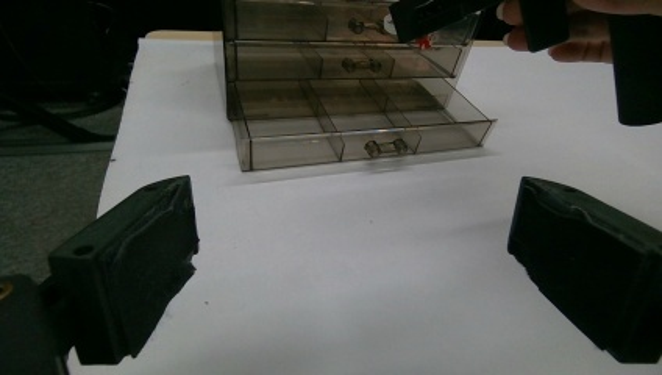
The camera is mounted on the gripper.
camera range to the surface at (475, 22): 0.32 m
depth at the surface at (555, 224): 0.08 m
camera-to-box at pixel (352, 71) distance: 0.31 m
